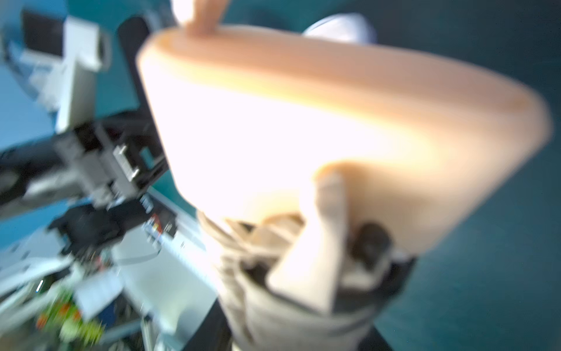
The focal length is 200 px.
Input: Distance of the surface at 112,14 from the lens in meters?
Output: 0.354 m
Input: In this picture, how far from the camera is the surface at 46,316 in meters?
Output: 0.803 m
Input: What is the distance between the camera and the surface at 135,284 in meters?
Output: 0.722 m
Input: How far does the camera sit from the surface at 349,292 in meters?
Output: 0.052 m
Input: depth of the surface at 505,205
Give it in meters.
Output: 0.151 m
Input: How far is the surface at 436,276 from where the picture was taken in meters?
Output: 0.189 m
